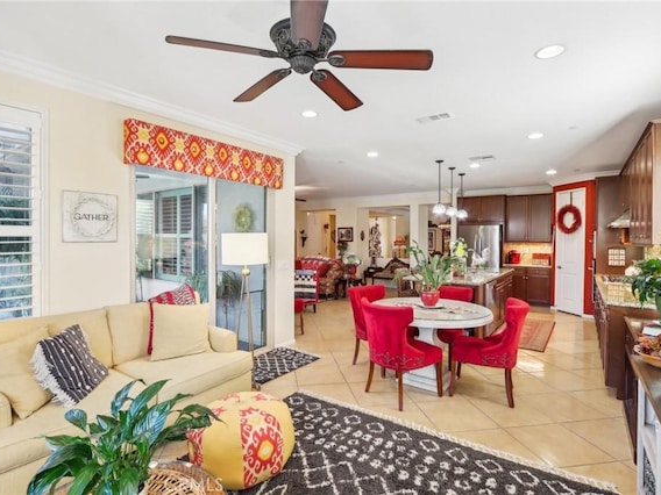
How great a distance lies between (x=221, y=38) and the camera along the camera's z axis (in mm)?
2253

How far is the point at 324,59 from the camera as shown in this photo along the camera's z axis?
1788 millimetres

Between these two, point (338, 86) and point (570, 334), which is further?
point (570, 334)

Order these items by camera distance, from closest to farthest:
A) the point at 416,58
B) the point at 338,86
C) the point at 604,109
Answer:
the point at 416,58 → the point at 338,86 → the point at 604,109

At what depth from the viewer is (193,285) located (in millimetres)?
3877

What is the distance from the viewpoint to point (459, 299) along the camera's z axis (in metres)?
4.33

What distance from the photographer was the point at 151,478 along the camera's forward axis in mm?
1439

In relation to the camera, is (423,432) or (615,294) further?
(615,294)

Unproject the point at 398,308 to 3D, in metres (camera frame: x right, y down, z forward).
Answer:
(0.56, 0.50, 3.02)

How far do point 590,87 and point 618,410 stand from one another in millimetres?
2713

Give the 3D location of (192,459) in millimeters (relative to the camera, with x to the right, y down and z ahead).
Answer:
(-824, 1267, 2170)

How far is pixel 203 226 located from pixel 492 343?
3141mm

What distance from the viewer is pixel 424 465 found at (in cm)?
238

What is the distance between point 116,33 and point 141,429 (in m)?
2.23

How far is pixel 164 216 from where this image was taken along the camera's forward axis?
3.70 metres

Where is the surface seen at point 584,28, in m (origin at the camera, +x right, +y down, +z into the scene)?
(1.45, -1.26, 2.12)

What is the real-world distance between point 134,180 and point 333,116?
6.46 feet

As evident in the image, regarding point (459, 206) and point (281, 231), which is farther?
point (459, 206)

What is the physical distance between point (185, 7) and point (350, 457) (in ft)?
9.46

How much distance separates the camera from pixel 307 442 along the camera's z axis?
8.61 feet

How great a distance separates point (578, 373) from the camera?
4.06 m

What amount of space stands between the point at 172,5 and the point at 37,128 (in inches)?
63.0

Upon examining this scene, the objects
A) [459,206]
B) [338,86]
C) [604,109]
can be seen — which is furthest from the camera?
[459,206]
